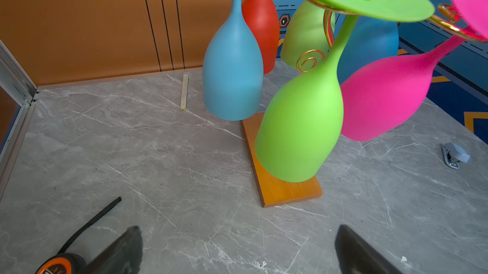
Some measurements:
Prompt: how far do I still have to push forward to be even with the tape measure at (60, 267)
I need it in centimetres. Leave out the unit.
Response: 9.7

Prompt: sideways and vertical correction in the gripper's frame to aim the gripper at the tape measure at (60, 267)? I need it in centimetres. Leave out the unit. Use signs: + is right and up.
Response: -23.5, -19.1

